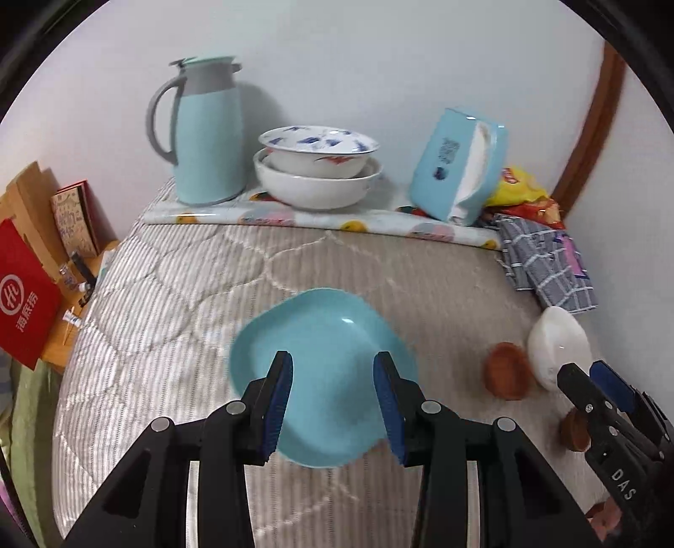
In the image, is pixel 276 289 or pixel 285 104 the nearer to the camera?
pixel 276 289

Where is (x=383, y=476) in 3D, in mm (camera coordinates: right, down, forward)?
(44, 160, 184)

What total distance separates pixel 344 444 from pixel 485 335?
22.7cm

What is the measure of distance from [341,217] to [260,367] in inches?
9.28

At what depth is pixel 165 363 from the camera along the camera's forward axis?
0.713 ft

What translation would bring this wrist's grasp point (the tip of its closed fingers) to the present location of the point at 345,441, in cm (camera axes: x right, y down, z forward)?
(1.0, 8.5, 5.5)

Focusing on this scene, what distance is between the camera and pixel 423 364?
0.259 meters

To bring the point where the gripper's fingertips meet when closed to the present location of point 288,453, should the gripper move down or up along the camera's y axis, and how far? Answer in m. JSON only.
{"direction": "down", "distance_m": 0.082}

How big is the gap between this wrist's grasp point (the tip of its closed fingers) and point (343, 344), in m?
0.116

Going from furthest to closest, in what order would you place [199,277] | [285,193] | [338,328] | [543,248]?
[543,248]
[285,193]
[199,277]
[338,328]

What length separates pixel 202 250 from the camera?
31.4 cm

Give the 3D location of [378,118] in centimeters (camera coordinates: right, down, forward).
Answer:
(8.7, -33.3, 40.7)

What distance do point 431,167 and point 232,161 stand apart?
0.325m

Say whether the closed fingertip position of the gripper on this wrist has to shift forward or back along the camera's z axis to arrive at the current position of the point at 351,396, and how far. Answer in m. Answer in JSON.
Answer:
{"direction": "forward", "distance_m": 0.088}

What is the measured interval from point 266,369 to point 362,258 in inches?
7.62

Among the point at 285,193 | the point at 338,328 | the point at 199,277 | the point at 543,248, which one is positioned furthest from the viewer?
the point at 543,248

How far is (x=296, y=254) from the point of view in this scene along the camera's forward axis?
13.01 inches

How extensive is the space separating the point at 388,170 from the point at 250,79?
13.20 inches

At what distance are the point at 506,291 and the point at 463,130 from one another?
266mm

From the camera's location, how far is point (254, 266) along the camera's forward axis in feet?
1.016

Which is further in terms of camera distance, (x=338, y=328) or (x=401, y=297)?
(x=401, y=297)

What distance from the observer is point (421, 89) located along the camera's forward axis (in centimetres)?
35.5

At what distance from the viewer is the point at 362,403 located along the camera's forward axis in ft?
0.709

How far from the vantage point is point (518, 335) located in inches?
11.83

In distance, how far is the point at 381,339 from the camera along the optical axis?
23.7 centimetres

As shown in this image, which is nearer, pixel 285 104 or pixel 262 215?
pixel 262 215

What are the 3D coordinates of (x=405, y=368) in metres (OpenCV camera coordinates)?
(0.063, 0.066, 0.216)
